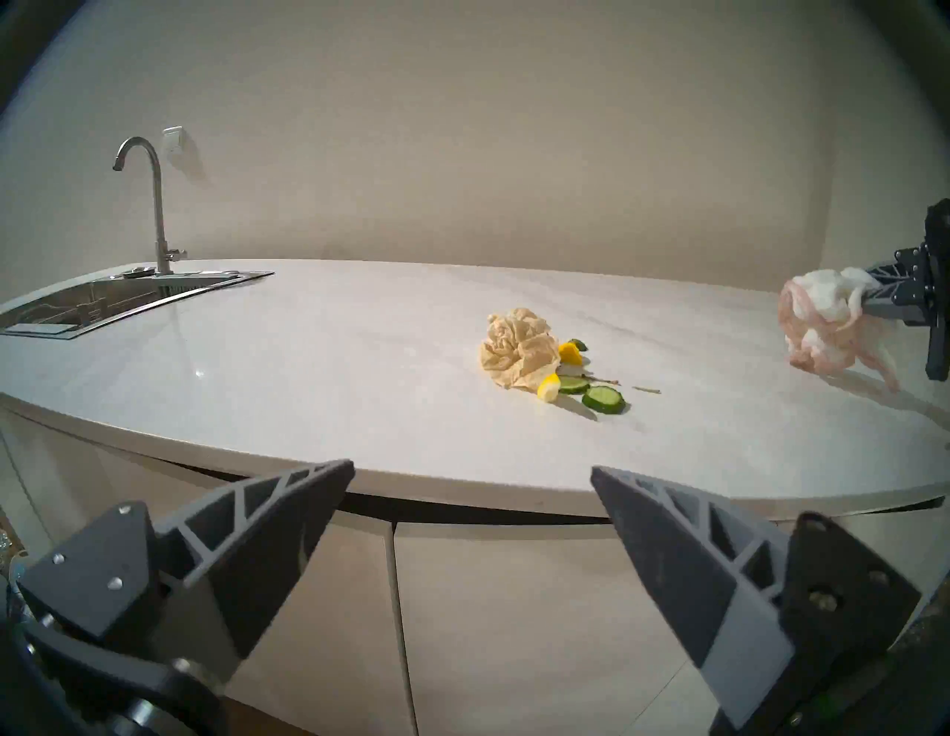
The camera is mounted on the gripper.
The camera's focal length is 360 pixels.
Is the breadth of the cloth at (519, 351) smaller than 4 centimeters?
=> No
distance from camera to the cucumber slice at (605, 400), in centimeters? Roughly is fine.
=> 23 centimeters
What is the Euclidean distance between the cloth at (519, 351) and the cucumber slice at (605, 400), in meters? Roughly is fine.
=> 0.07 meters
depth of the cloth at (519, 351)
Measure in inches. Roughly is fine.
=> 10 inches
